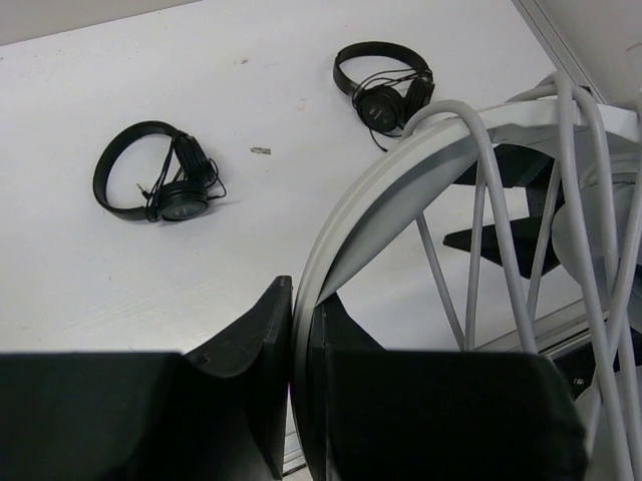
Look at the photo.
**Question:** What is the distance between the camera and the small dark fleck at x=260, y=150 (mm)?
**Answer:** 598mm

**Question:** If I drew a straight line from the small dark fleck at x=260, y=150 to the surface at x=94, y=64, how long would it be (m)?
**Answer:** 0.300m

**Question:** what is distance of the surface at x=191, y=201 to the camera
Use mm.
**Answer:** 511mm

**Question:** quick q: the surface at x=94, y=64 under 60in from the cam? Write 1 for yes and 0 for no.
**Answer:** 1

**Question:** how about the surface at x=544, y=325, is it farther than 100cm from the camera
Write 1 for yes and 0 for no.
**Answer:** 0

